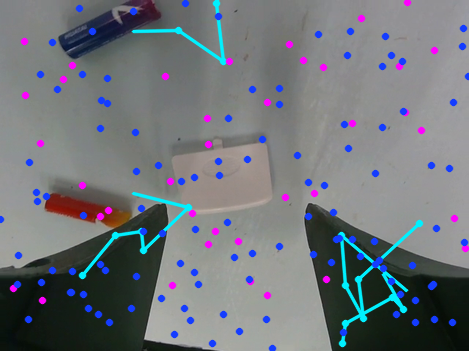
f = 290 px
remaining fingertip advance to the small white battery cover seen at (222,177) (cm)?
1.6 cm
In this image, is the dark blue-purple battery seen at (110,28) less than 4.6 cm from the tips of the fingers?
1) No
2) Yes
1
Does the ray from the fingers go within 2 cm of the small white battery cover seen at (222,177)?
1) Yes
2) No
1
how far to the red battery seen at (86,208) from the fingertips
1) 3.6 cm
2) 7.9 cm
2
